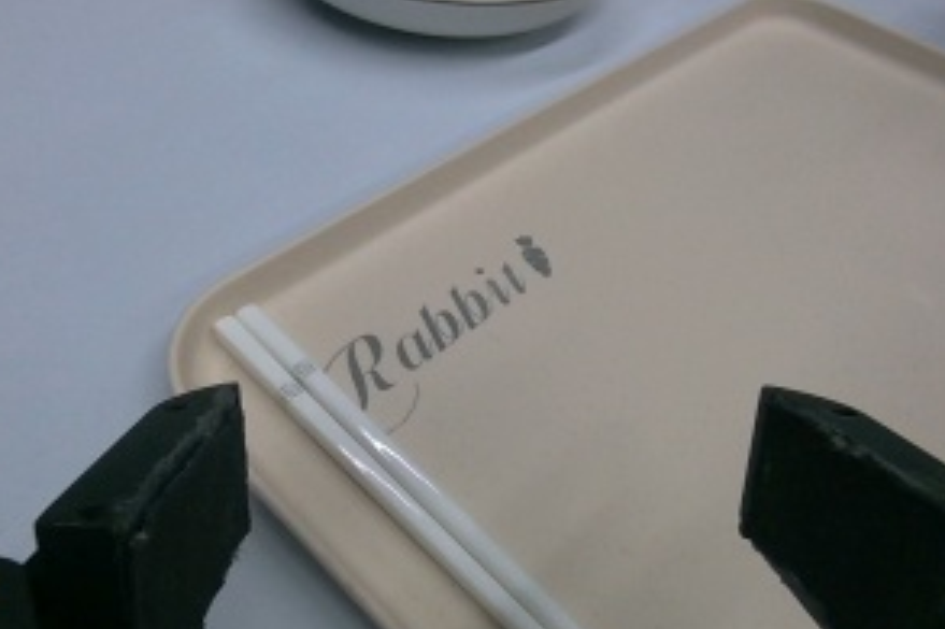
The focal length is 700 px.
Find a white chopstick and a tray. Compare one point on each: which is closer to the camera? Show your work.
White chopstick: at (333, 420), depth ~ 20.4 cm
Tray: at (804, 214), depth ~ 27.3 cm
Comparison: 20.4 < 27.3
Closer to the camera: white chopstick
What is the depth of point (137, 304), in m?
0.228
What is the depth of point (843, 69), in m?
0.343
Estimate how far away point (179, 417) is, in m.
0.085
